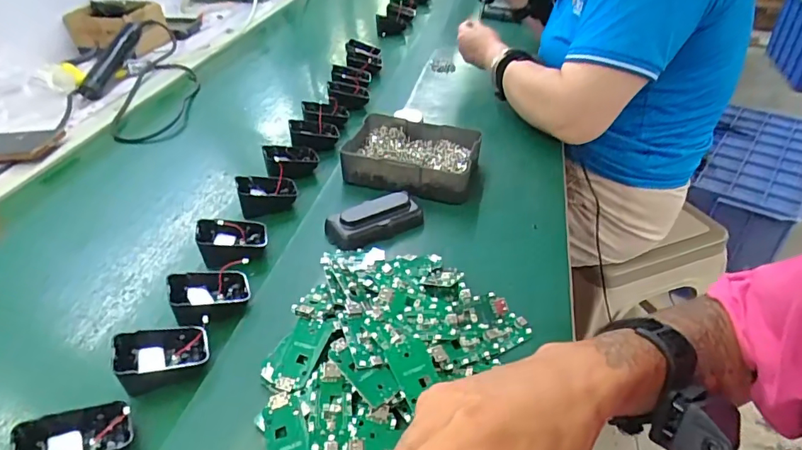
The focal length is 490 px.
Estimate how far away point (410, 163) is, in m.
0.613
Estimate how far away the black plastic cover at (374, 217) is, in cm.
53.8
